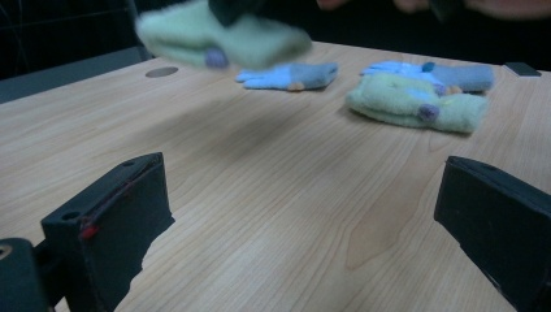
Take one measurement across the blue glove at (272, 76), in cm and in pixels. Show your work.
Real span ≈ 12.9 cm
Edge pixels: (237, 76), (335, 76)
Span in the image = 335 − 237 = 98 px
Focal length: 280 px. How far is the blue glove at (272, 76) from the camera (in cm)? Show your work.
Distance from the camera = focal length × real span / span in the image = 280 × 12.9 / 98 = 36.9 cm
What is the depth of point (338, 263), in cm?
14.6
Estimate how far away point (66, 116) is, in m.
0.32
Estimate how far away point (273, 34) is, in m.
0.17
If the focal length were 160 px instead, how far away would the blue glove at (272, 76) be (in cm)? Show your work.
Distance from the camera = focal length × real span / span in the image = 160 × 12.9 / 98 = 21.1 cm
